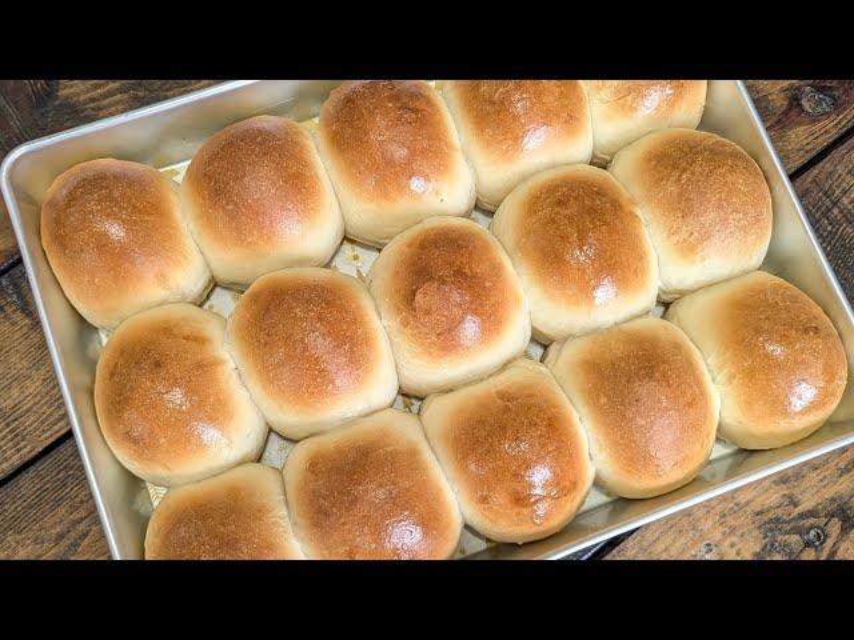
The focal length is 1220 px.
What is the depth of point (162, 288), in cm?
56.7
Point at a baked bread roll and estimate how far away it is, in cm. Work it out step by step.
Pixel: (175, 398)
Edge pixels: (136, 315), (211, 475)
Apparent size = sqrt((211 - 136)^2 + (475 - 315)^2) = 177 px
True size ≈ 8.0 cm
Depth = focal length * true size / apparent size = 1220 * 8.0 / 177 = 55.1 cm
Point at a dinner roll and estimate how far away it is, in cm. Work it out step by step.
Pixel: (641, 404)
Edge pixels: (605, 330), (679, 486)
Apparent size = sqrt((679 - 605)^2 + (486 - 330)^2) = 173 px
True size ≈ 7.8 cm
Depth = focal length * true size / apparent size = 1220 * 7.8 / 173 = 55.0 cm
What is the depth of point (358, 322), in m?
0.551
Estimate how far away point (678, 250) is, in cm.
57.4
